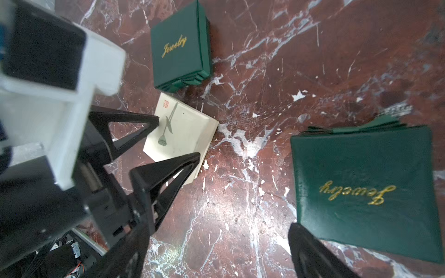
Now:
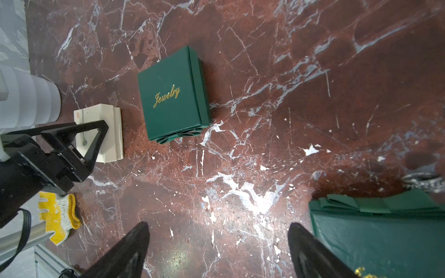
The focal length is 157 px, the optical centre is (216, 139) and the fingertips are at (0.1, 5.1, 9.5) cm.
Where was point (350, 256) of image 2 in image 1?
[322, 173]
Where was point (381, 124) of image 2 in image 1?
[361, 68]
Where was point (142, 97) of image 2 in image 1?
[153, 48]
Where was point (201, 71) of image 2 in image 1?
[207, 27]
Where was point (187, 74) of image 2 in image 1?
[194, 24]
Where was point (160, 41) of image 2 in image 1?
[174, 6]
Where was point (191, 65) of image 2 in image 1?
[198, 16]
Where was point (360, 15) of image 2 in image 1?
out of view
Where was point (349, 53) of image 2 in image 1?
[338, 6]
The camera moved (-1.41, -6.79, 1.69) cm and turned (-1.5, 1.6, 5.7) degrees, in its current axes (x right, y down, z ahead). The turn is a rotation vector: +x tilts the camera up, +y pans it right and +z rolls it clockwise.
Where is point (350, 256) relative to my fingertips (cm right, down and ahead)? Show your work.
Same point in image 1: (322, 173)
Lens distortion: small
With the camera's turn undone = (322, 173) rotated by (1.5, -1.6, -5.7) degrees = (318, 158)
Shift in y = 158 - 256 = -98 px
Pixels from centre = 158 - 139 = 19 px
Depth = (focal length * move down - pixels from centre * move ahead) / shift = (157 * (-6.79) - 19 * 1.69) / (-98) = (-1066.03 - 32.11) / (-98) = -1098.14 / (-98) = 11.2 cm
Right of the camera ~ 9.6 cm
Down from the camera ~ 7.8 cm
From the fingertips = (right, down, depth) - fingertips = (9.6, 7.8, 11.2) - (0.1, 5.1, 9.5) = (9.5, 2.7, 1.7) cm
Between the fingers? no
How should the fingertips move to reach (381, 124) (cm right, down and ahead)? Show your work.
Same point in image 1: (361, 68)
Lens distortion: small
With the camera's turn undone = (361, 68) rotated by (1.5, -1.6, -5.7) degrees = (347, 51)
Shift in y = 51 - 124 = -73 px
Pixels from centre = 51 - 139 = -88 px
Depth = (focal length * move down - pixels from centre * move ahead) / shift = (157 * (-6.79) - (-88) * 1.69) / (-73) = (-1066.03 - (-148.72)) / (-73) = -917.31 / (-73) = 12.6 cm
Right of the camera = (x - centre x) * depth / focal length = (381 - 216) * 12.6 / 157 = 13.2 cm
Down from the camera = (y - centre y) * depth / focal length = (124 - 139) * 12.6 / 157 = -1.2 cm
From the fingertips = (right, down, depth) - fingertips = (13.2, -1.2, 12.6) - (0.1, 5.1, 9.5) = (13.1, -6.3, 3.1) cm
Between the fingers? no
